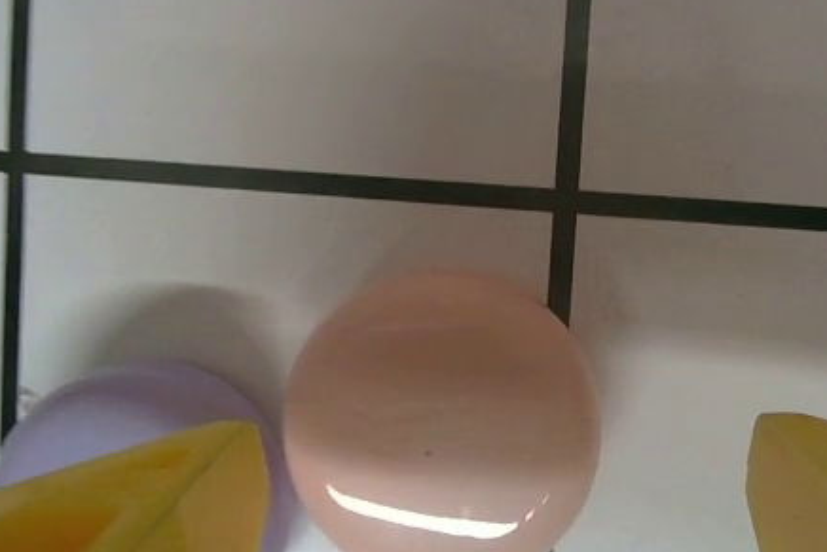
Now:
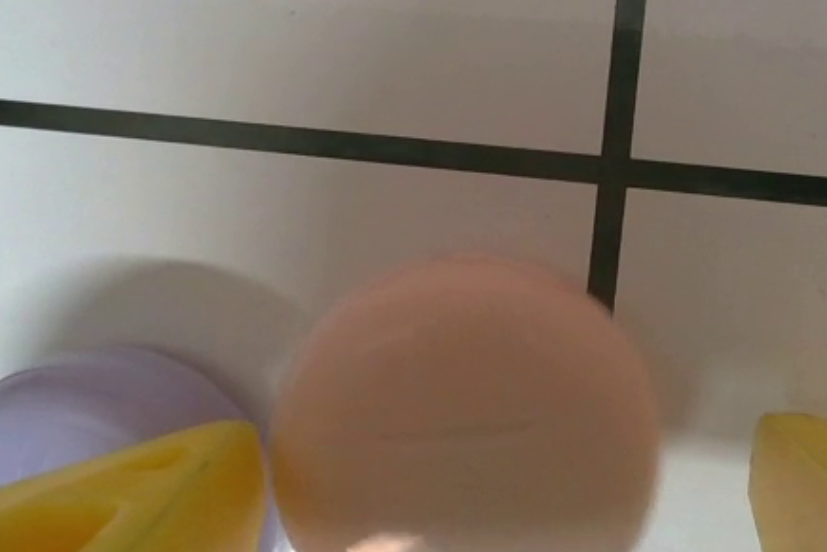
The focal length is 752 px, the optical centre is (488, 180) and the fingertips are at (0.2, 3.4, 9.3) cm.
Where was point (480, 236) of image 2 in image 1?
[455, 259]
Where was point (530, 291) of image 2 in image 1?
[496, 302]
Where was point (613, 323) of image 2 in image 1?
[567, 331]
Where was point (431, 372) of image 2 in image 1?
[415, 369]
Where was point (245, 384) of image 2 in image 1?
[262, 390]
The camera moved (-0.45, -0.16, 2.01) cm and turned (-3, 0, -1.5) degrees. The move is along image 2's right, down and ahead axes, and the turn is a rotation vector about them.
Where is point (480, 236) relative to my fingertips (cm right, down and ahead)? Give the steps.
In image 1: (455, 259)
Lens distortion: small
With the camera's turn undone = (455, 259) rotated by (3, 0, 1.5) degrees = (454, 218)
Parallax in x = 454 − 480 = -26 px
Pixels from centre = 454 − 488 = -34 px
Depth = (focal length × move right − pixels from centre × move ahead) / parallax = (752 × (-0.45) − (-34) × 2.01) / (-26) = (-338.4 − (-68.34)) / (-26) = -270.06 / (-26) = 10.4 cm
Right of the camera = (x − centre x) × depth / focal length = (480 − 488) × 10.4 / 752 = -0.1 cm
Down from the camera = (y − centre y) × depth / focal length = (236 − 180) × 10.4 / 752 = 0.8 cm
Offset = (right, down, depth) − fingertips = (-0.1, 0.8, 10.4) − (0.2, 3.4, 9.3) = (-0.3, -2.6, 1.1) cm
Between the fingers? no
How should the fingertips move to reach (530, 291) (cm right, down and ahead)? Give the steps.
In image 1: (496, 302)
Lens distortion: small
With the camera's turn undone = (496, 302) rotated by (3, 0, 1.5) degrees = (493, 262)
Parallax in x = 493 − 530 = -37 px
Pixels from centre = 493 − 488 = 5 px
Depth = (focal length × move right − pixels from centre × move ahead) / parallax = (752 × (-0.45) − 5 × 2.01) / (-37) = (-338.4 − 10.05) / (-37) = -348.45 / (-37) = 9.4 cm
Right of the camera = (x − centre x) × depth / focal length = (530 − 488) × 9.4 / 752 = 0.5 cm
Down from the camera = (y − centre y) × depth / focal length = (291 − 180) × 9.4 / 752 = 1.4 cm
Offset = (right, down, depth) − fingertips = (0.5, 1.4, 9.4) − (0.2, 3.4, 9.3) = (0.3, -2.0, 0.1) cm
Between the fingers? maybe
